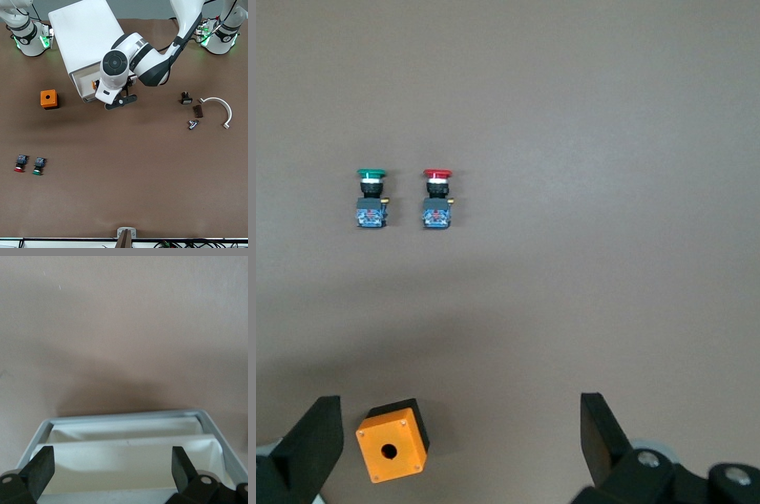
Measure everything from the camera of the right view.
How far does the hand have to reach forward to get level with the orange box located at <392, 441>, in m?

0.352 m

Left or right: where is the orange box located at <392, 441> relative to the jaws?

Left

